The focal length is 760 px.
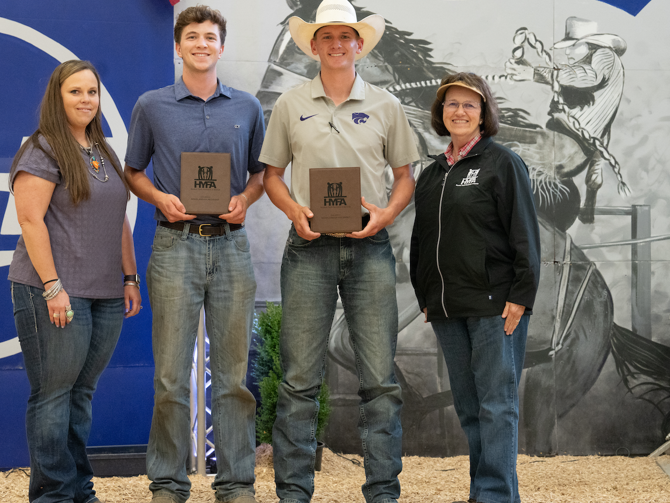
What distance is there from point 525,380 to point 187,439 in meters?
2.85

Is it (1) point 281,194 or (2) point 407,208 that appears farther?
(2) point 407,208

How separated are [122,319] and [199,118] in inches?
36.9

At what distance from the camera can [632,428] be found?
550 centimetres

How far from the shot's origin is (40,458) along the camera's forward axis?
10.1 ft

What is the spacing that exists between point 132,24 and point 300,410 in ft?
8.95

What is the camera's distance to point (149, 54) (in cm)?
464

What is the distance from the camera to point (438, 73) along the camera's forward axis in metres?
5.24

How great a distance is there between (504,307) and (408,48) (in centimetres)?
257

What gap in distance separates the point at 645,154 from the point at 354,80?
2.99 meters

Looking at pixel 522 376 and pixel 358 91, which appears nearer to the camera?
pixel 358 91

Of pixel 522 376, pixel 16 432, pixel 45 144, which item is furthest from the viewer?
pixel 522 376

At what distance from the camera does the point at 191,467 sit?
4623mm

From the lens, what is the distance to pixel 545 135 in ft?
17.5

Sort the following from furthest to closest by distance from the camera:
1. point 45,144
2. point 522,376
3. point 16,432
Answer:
point 522,376 → point 16,432 → point 45,144

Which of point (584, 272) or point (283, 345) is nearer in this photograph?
point (283, 345)

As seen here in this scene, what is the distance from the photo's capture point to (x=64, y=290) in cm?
302

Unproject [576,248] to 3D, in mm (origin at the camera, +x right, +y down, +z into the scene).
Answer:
(1666, -21, 5401)

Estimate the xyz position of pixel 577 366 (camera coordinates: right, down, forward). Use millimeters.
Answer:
(1678, 795, 5433)

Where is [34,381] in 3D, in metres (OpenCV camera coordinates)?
(-1.23, 0.53, 3.08)

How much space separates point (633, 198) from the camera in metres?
5.44

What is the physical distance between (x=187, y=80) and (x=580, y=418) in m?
3.70

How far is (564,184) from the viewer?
5377 mm
